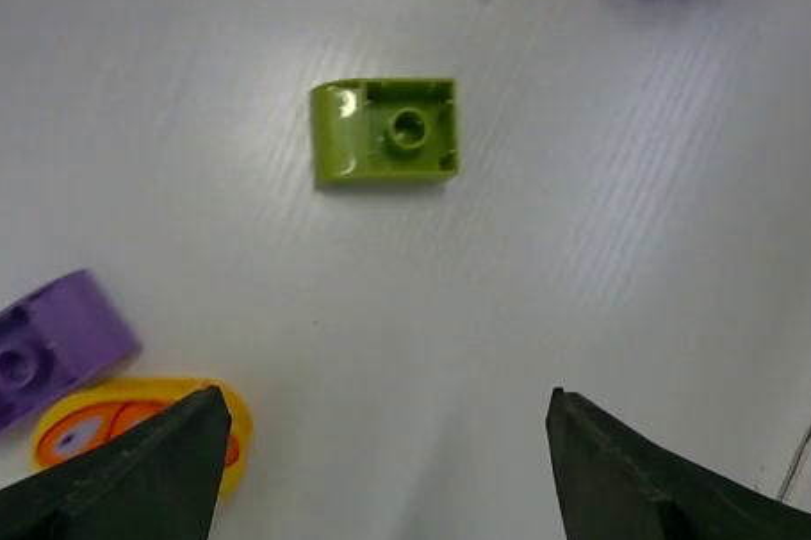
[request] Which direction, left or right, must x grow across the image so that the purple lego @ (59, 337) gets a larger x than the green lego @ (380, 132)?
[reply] left
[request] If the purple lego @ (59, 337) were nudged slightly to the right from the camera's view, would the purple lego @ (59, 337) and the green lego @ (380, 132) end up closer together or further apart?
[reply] closer together
